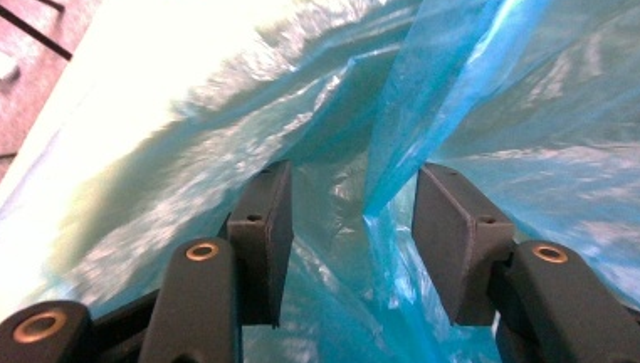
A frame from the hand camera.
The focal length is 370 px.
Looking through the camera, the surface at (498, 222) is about 7.2 cm away.
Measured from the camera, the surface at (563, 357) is 5.0 cm away.
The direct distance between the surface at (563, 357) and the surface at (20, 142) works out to 149.6 cm.
